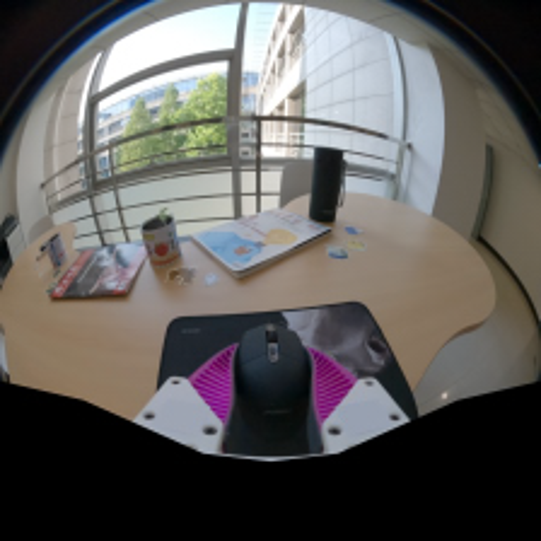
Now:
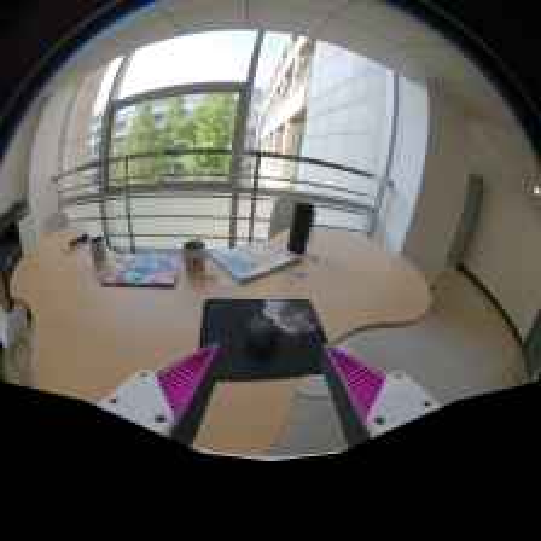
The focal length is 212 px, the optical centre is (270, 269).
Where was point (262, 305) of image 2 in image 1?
[277, 323]
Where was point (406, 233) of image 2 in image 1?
[435, 200]
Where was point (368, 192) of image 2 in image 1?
[386, 155]
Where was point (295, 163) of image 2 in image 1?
[301, 125]
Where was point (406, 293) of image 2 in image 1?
[472, 274]
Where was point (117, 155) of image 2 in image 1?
[100, 146]
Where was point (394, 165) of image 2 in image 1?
[411, 127]
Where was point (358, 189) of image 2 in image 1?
[375, 153]
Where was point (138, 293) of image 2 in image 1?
[83, 310]
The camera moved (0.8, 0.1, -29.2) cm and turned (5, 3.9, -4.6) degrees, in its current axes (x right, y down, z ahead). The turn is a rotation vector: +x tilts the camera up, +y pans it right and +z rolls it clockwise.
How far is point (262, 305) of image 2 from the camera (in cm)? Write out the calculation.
In image 1: (277, 323)
Lens distortion: small
Corrected for the turn = (277, 323) rotated by (-5, -3.9, 4.6) degrees = (257, 343)
Shift in y = 343 − 305 = 38 px
Pixels from centre = 343 − 269 = 74 px
Depth = (focal length × move down − pixels from centre × move ahead) ÷ shift = (212 × 0.1 − 74 × (-29.2)) ÷ 38 = (21.2 − (-2160.8)) ÷ 38 = 2182 ÷ 38 = 57.4 cm
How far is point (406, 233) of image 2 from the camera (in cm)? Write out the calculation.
In image 1: (435, 200)
Lens distortion: too large to triangulate
Depth by eye ≈ 167.4 cm
